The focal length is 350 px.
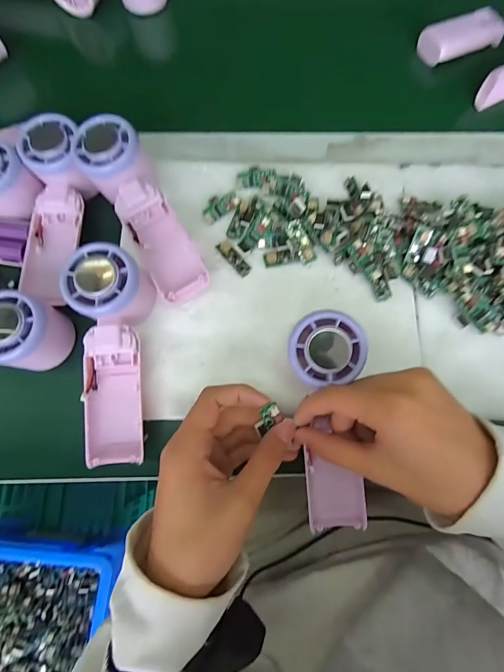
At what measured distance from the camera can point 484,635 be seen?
21.5cm

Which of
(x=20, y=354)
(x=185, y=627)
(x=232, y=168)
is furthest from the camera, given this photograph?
(x=232, y=168)

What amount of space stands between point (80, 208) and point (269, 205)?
17.4 centimetres

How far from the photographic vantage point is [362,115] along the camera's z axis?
2.501 feet

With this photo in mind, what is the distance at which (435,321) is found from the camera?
304mm

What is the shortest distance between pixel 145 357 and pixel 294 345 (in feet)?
0.436

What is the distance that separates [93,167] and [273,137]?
0.611 feet

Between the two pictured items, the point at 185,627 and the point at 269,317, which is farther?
the point at 269,317

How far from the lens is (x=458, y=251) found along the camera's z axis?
28.6 centimetres

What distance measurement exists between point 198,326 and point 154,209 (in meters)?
0.109

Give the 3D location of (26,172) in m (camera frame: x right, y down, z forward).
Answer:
(-0.199, -0.146, 0.317)

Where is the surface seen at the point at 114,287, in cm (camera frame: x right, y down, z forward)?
(-10.0, -3.7, 26.0)

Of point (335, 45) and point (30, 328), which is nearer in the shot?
point (30, 328)

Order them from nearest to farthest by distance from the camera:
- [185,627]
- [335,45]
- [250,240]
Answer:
[185,627]
[250,240]
[335,45]

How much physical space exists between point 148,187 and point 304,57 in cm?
63.0

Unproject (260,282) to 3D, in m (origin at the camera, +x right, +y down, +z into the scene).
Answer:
(0.009, -0.050, 0.312)

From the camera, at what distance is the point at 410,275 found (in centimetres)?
30.2

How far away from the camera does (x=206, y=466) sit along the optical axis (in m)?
0.229

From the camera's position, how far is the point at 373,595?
0.303 metres

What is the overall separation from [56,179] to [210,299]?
6.93 inches

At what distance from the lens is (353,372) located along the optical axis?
243 mm

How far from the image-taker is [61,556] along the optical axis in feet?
1.671

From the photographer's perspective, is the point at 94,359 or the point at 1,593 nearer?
the point at 94,359
